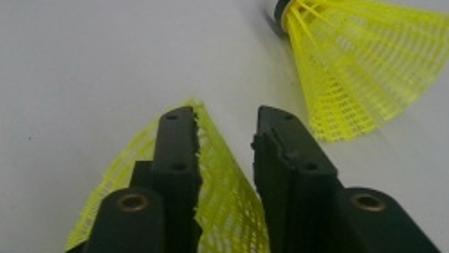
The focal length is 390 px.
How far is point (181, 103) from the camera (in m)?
0.159
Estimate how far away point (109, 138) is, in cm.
14.1
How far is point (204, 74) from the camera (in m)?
0.169
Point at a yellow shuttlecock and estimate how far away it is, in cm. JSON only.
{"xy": [356, 91], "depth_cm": 17.9}
